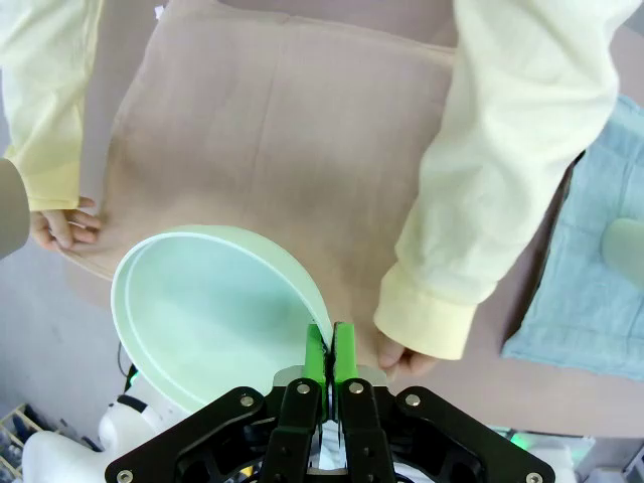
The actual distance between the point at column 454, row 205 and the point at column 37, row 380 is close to 3015 millimetres.
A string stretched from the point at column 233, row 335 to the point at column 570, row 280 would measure 405 millimetres.
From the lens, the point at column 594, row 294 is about 378 millimetres away.
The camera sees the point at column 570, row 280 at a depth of 380 millimetres.
